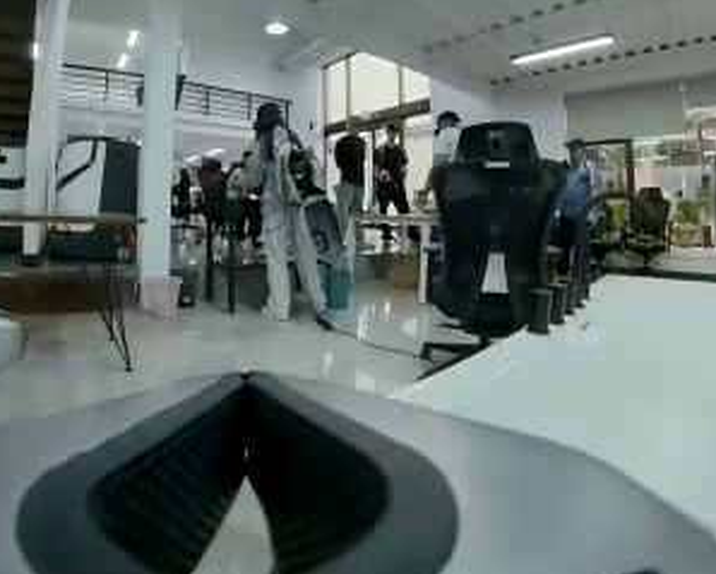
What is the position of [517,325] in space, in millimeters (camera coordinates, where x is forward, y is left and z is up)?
(1547, -650, -168)

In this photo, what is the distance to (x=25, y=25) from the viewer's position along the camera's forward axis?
1737mm

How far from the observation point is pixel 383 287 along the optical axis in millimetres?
4012

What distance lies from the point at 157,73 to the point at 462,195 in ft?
7.549

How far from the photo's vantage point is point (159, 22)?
6.525ft

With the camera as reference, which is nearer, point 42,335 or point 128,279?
point 42,335

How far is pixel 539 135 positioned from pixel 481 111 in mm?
912

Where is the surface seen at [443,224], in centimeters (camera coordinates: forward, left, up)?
(159.8, -37.0, 25.7)

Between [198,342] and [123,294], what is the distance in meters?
0.907

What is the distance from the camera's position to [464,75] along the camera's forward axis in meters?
4.849

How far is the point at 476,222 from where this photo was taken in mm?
1516

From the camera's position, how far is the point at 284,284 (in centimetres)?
259.8

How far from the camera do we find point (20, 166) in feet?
6.846

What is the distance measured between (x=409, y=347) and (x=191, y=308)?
160.7cm

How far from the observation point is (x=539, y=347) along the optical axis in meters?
0.703

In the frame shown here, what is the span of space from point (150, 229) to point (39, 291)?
908mm

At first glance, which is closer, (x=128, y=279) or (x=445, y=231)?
(x=445, y=231)

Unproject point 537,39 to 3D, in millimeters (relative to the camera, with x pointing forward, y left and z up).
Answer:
(3733, -2326, 2732)

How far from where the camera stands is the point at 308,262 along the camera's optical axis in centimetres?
262.2

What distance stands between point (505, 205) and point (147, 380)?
1.681 m
